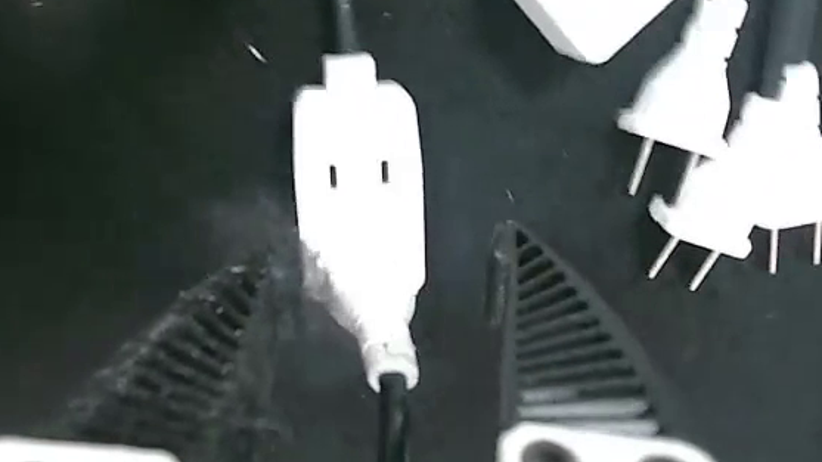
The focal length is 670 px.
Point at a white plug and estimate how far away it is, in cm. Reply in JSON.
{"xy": [357, 148], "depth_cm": 14.8}
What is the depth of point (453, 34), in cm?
16.4
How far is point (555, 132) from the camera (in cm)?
17.4
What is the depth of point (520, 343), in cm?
9.6
